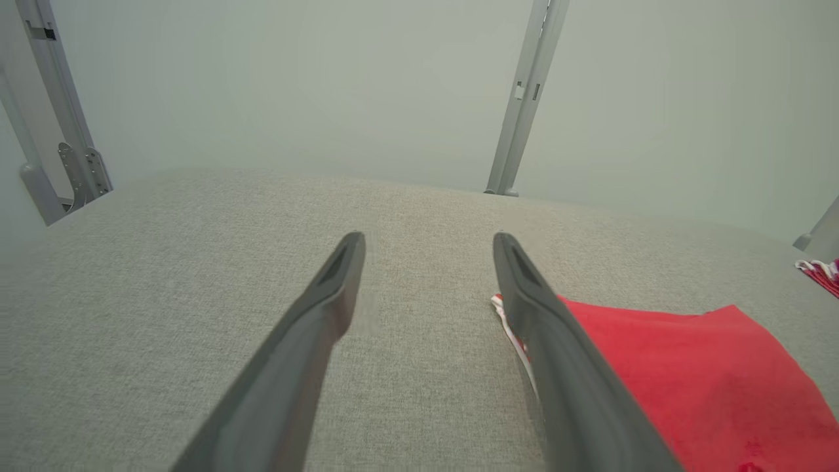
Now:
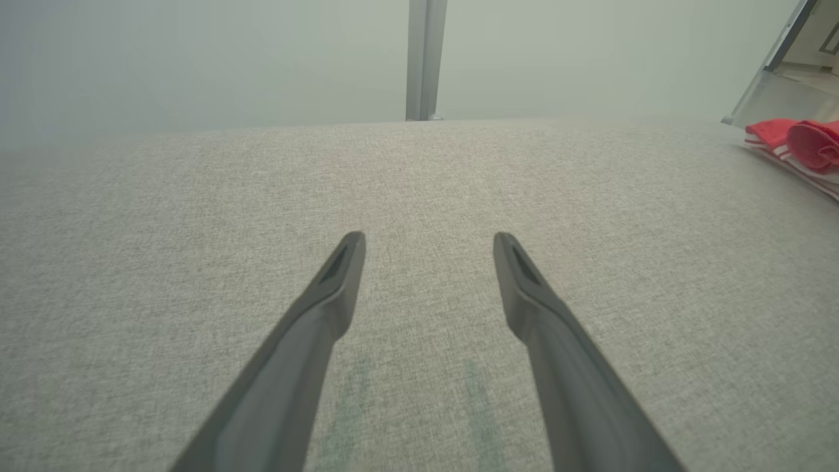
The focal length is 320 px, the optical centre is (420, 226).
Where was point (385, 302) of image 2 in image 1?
[477, 305]
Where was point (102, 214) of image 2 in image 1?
[310, 221]
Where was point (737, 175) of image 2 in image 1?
[765, 284]
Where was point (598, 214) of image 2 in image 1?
[630, 287]
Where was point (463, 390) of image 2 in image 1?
[519, 360]
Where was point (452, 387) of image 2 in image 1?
[513, 357]
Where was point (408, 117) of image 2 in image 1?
[488, 188]
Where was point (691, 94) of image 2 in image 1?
[764, 209]
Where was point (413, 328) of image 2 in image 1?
[492, 322]
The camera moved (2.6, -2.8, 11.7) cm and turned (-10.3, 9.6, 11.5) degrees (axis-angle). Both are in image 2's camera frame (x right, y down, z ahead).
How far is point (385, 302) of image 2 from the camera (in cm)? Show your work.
In image 1: (477, 305)
Lens distortion: small
With the camera's turn undone = (477, 305) rotated by (10.3, -9.6, -11.5) degrees = (431, 238)
Shift in y = 238 - 302 = -64 px
Pixels from centre = 238 - 226 = 12 px
Depth = (focal length * move down - pixels from centre * move ahead) / shift = (320 * (-2.8) - 12 * 11.7) / (-64) = (-896 - 140.4) / (-64) = -1036.4 / (-64) = 16.2 cm
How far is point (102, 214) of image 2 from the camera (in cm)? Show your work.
In image 1: (310, 221)
Lens distortion: too large to triangulate
Depth by eye ~ 19.6 cm
